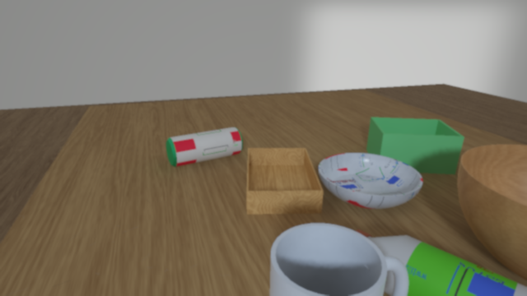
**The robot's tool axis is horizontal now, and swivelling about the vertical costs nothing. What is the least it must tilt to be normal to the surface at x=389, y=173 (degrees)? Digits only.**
42

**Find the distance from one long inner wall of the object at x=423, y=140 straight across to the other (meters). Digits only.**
0.09

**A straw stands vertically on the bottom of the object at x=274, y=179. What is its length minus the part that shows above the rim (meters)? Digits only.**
0.03

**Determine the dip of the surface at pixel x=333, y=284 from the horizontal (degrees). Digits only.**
90

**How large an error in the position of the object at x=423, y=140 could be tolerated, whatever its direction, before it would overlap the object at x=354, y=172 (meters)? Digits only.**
0.02

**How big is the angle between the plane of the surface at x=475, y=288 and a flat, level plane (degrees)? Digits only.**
31

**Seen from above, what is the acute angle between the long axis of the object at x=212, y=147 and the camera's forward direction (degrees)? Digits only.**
59

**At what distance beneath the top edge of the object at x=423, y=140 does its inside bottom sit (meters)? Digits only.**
0.07

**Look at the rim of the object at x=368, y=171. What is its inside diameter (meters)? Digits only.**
0.14

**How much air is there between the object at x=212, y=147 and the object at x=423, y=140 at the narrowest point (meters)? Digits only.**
0.25

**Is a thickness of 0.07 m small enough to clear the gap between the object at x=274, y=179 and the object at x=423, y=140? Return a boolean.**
true

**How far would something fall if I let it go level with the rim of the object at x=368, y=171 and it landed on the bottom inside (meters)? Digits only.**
0.03

